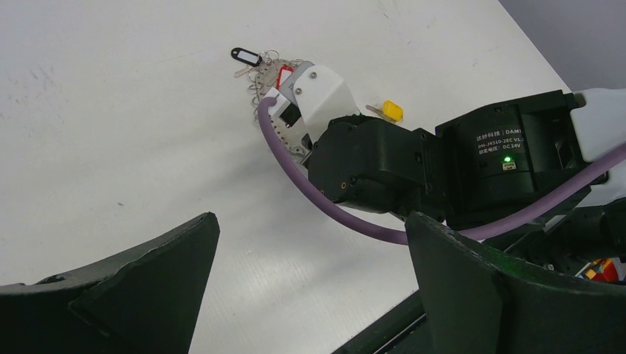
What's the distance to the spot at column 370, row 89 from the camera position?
517 mm.
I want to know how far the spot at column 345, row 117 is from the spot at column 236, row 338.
279 mm.
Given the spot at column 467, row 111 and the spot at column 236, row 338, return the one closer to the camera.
The spot at column 236, row 338.
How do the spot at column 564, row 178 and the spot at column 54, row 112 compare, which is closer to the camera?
The spot at column 564, row 178.
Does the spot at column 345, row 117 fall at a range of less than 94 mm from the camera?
No.
